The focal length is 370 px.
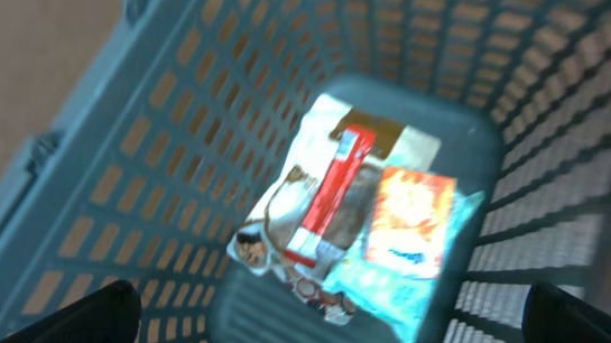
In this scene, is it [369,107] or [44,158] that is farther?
[369,107]

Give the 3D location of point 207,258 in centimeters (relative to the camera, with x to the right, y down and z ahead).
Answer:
(-9.5, 8.5, 36.2)

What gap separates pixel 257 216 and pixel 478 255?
22.6 cm

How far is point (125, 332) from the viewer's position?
0.09 m

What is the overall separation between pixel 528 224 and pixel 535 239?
2.1 centimetres

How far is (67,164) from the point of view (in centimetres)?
20.9

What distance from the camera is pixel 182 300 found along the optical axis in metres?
0.35

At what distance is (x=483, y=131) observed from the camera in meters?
0.40

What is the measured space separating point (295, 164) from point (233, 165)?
3.37 inches

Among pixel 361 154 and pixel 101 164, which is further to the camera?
pixel 361 154

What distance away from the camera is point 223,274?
1.298 feet

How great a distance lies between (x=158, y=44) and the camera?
0.24 meters

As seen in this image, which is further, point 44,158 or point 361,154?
point 361,154

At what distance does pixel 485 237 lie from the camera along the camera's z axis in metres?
0.33

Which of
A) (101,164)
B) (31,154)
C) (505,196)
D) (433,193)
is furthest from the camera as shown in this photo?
(505,196)

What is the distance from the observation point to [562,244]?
0.649ft

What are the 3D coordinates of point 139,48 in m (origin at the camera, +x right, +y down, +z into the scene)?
(-0.100, -0.074, 0.225)

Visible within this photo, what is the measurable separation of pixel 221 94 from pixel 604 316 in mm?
282

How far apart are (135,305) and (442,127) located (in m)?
0.39

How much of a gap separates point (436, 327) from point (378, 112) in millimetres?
242

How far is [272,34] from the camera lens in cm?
33.3

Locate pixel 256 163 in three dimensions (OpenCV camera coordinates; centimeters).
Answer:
(-5.1, -0.9, 38.4)

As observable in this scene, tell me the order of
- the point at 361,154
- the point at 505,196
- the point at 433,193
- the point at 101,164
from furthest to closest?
the point at 361,154 > the point at 505,196 > the point at 433,193 > the point at 101,164
